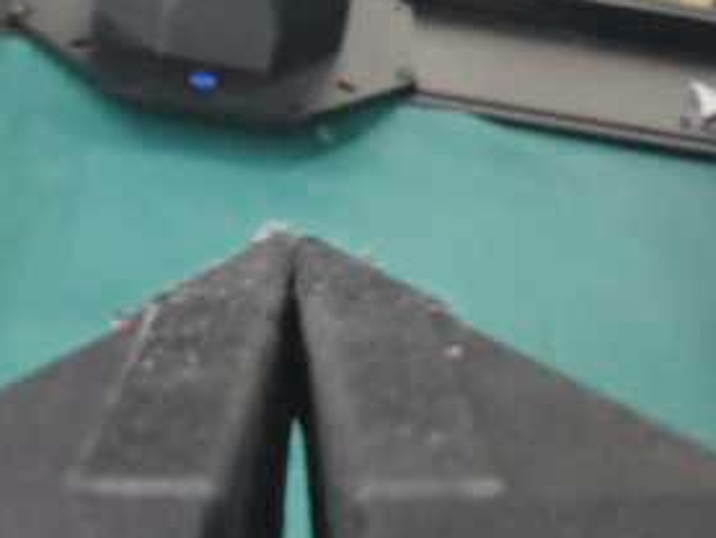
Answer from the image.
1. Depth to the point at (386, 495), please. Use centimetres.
About 9.1 cm.
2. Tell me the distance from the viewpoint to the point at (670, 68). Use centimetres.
About 93.9 cm.
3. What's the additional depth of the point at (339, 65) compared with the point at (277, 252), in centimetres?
About 66.3 cm.
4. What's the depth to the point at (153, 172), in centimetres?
About 73.1 cm.
